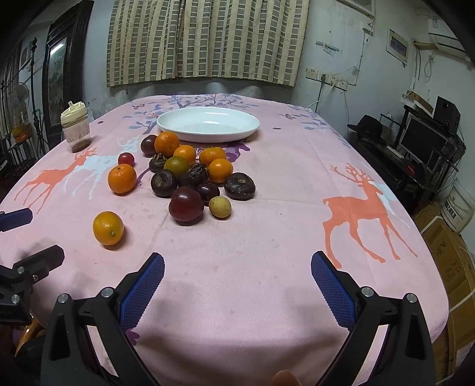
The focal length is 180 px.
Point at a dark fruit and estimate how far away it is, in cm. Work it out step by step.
Location: (240, 186)
Edges: (224, 186), (255, 186)
Size in the image = 255 − 224 = 31 px
True size ≈ 4.1 cm
Depth = focal length × true size / size in the image = 180 × 4.1 / 31 = 23.8 cm
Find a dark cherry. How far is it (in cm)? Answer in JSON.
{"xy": [208, 191], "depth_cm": 21.7}
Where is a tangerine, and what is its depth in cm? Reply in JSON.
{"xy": [122, 176], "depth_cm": 21.0}
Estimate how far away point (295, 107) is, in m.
0.75
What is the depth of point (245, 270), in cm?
16.0
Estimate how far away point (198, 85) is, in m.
1.07
